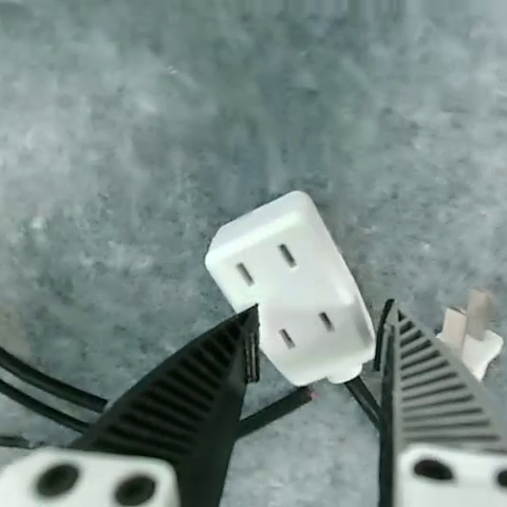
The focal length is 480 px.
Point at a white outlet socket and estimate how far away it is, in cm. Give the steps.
Location: (283, 279)
Edge pixels: (260, 317), (348, 269)
Span in the image = sqrt((348 - 260)^2 + (317 - 269)^2) = 100 px
Actual span ≈ 2.6 cm
Distance from the camera = focal length * actual span / span in the image = 480 * 2.6 / 100 = 12.5 cm
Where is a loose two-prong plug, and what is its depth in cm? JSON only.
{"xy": [470, 333], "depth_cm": 14.2}
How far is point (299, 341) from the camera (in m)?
0.13
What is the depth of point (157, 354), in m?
0.15
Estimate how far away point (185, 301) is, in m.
0.15
